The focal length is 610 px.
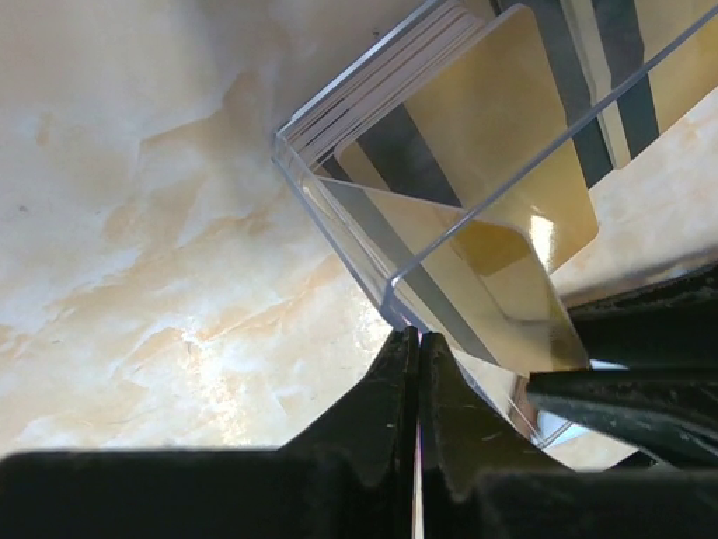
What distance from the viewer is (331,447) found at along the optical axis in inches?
3.12

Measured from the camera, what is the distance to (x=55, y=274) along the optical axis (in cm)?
14.3

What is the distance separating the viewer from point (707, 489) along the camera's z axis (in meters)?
0.030

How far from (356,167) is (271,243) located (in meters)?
0.043

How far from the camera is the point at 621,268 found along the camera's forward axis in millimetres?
251

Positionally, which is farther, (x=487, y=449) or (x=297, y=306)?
(x=297, y=306)

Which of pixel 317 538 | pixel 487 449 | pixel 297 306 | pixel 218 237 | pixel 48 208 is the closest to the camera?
pixel 317 538

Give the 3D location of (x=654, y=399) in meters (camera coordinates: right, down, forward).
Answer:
(0.054, 0.024, 0.105)

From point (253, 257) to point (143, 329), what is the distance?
0.033 metres

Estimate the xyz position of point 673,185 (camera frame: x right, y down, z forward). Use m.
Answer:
(0.127, -0.034, 0.233)

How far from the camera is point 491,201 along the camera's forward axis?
147 millimetres

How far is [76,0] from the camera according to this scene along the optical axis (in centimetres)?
11.4

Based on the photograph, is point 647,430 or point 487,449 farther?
point 647,430

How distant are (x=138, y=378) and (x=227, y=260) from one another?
4.2 centimetres

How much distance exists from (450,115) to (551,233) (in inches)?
2.24

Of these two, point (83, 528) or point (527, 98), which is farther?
point (527, 98)

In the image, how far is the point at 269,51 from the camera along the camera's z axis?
0.134 metres

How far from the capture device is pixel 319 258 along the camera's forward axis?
17.5 cm

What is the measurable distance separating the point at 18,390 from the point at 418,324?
0.101 meters

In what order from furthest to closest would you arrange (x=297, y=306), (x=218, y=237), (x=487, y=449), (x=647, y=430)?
1. (x=297, y=306)
2. (x=218, y=237)
3. (x=647, y=430)
4. (x=487, y=449)

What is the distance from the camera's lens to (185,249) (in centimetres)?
15.4

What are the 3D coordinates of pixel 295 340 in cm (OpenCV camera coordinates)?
(-1.9, 2.2, 18.9)

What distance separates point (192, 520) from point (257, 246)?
134 mm
